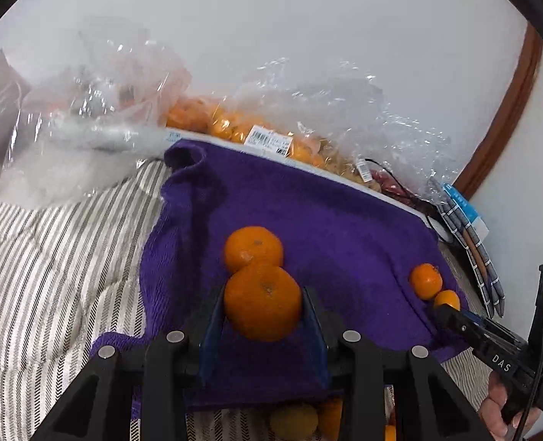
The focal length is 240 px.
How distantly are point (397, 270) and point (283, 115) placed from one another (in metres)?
0.27

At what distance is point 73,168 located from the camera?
172 mm

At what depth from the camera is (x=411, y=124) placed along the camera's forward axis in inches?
14.21

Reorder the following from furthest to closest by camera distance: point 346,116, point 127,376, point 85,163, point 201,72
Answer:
point 346,116
point 201,72
point 85,163
point 127,376

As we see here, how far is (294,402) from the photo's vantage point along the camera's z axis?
0.10 m

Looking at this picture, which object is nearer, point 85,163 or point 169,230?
point 169,230

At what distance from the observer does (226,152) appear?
0.724 feet

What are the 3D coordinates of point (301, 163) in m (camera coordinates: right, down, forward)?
(0.036, -0.068, 0.273)

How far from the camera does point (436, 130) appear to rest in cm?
43.8

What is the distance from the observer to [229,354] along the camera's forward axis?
4.78 inches

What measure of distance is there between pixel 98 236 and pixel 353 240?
24.9 cm

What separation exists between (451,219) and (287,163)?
1.153ft

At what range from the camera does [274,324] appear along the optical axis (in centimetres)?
9.9

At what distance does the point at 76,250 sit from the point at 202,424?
0.14 metres

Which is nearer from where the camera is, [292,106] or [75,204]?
[75,204]

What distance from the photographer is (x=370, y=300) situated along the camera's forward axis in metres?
0.20

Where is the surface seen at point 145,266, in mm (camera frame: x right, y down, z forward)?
(-67, 24, 110)
